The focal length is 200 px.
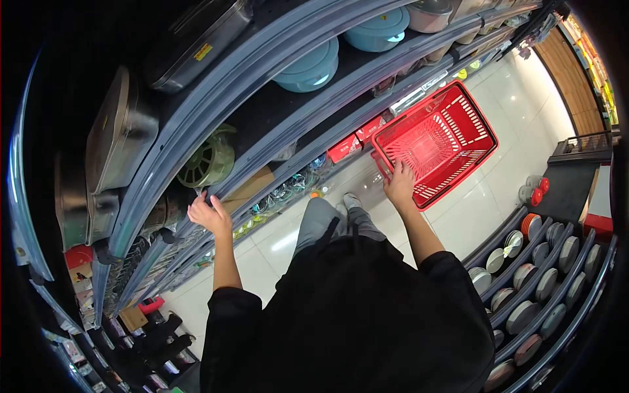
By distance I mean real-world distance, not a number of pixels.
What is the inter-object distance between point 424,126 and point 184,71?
37.43 inches

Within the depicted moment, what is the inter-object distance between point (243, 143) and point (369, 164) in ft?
3.259

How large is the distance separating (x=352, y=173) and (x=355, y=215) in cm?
29.1

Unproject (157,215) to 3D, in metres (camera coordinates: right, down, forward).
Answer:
(-0.381, 0.064, 0.362)

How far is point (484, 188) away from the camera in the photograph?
125.6cm

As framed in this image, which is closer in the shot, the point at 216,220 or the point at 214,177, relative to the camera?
the point at 214,177

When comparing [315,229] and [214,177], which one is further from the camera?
[315,229]

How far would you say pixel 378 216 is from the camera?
1199 millimetres

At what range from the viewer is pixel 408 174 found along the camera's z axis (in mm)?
564

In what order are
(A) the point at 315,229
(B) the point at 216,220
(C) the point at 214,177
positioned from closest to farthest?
1. (C) the point at 214,177
2. (B) the point at 216,220
3. (A) the point at 315,229

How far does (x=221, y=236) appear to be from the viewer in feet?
1.478

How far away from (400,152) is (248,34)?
830 millimetres

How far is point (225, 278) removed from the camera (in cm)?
39.8

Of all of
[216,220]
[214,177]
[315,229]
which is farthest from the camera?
[315,229]

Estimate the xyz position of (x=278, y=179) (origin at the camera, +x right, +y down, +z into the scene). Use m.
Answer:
(-0.151, -0.034, 0.740)

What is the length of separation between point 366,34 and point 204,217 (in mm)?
552

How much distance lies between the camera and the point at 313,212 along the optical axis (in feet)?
2.466

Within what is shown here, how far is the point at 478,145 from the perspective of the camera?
2.185ft

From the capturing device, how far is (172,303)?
1.598 m

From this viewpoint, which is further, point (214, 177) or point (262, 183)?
point (262, 183)

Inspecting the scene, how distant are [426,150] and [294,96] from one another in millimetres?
719

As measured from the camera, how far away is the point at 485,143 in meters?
0.613

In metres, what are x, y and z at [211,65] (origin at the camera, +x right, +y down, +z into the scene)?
(-0.126, -0.143, 0.180)
